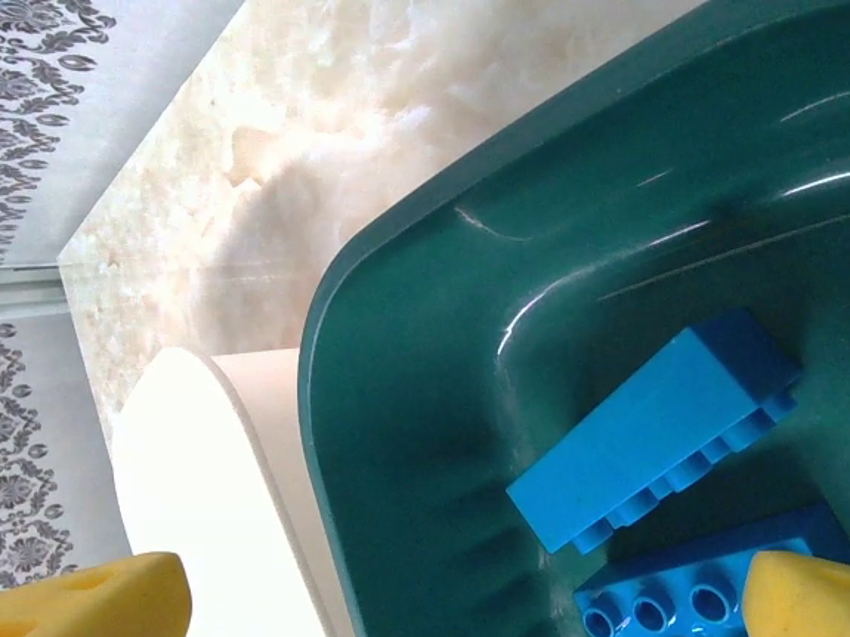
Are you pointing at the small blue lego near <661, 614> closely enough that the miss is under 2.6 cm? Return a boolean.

False

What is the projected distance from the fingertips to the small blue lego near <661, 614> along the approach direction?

Roughly 27 mm.

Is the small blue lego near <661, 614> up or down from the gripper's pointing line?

Down.

